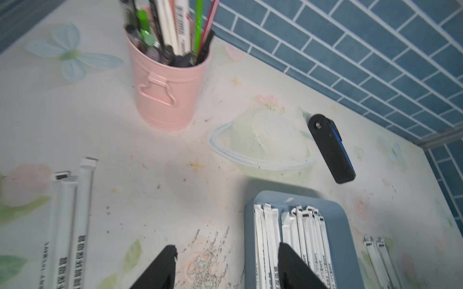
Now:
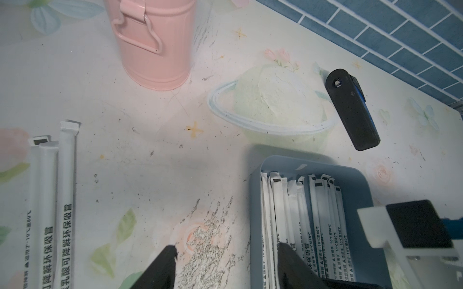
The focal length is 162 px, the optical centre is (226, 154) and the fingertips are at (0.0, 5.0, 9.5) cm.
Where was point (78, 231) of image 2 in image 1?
[89, 261]
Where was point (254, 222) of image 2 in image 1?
[249, 251]
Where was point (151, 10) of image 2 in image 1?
[171, 80]
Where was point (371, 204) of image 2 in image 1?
[350, 234]
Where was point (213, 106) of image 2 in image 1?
[212, 144]
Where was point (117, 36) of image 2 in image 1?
[139, 93]
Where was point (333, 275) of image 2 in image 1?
out of view
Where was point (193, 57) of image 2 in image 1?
[196, 102]
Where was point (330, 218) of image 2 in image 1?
[316, 246]
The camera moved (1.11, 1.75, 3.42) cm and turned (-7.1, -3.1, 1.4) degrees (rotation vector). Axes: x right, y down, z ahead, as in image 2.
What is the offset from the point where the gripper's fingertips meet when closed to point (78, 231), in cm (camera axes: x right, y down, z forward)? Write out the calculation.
Match in image 1: (89, 261)
Lens distortion: small
Corrected for the turn = (89, 261) rotated by (7.1, 3.1, -1.4) degrees = (114, 233)
Shift in x = 114 - 78 = 36 px
Pixels from centre = 114 - 226 = -112 px
Depth = (focal length * move right - pixels from centre * move ahead) / shift = (162 * 1.11 - (-112) * 3.42) / 36 = (179.82 - (-383.04)) / 36 = 562.86 / 36 = 15.6 cm
Right of the camera: about -14.2 cm
Down from the camera: about 6.9 cm
From the fingertips = (right, down, depth) - fingertips = (-14.2, 6.9, 15.6) - (0.0, 5.0, 9.5) = (-14.2, 1.9, 6.1) cm
Would the fingertips close on that exact spot? no
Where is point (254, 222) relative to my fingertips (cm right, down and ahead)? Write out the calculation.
Match in image 1: (249, 251)
Lens distortion: small
Corrected for the turn = (249, 251) rotated by (7.1, 3.1, -1.4) degrees = (258, 226)
Shift in x = 258 - 254 = 4 px, too small to triangulate
Estimated depth: about 20.3 cm
Right of the camera: about 3.6 cm
Down from the camera: about 8.0 cm
From the fingertips = (right, down, depth) - fingertips = (3.6, 8.0, 20.3) - (0.0, 5.0, 9.5) = (3.6, 3.0, 10.8) cm
Would the fingertips close on that exact spot? no
